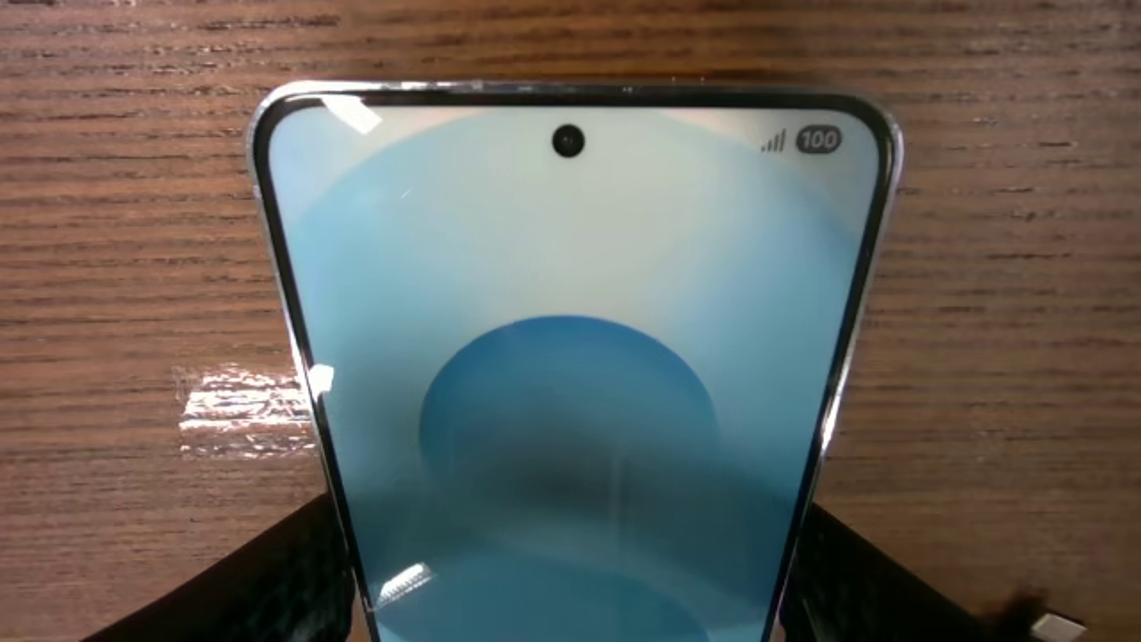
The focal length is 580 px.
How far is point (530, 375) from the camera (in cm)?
7.6
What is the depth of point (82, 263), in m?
0.076
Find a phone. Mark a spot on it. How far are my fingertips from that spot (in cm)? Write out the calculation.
Where the fingertips would meet: pixel (565, 528), depth ≈ 9.5 cm
Phone: pixel (573, 252), depth ≈ 6.9 cm
Ahead = object depth - fingertip depth = 6.9 - 9.5 = -2.6 cm
Right of the fingertips ≈ 0.1 cm
Down from the fingertips ≈ -4.2 cm
Total distance = √(ahead² + right² + down²) = √((-2.6)² + 0.1² + (-4.2)²) = 4.9 cm
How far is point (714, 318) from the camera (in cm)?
7.3
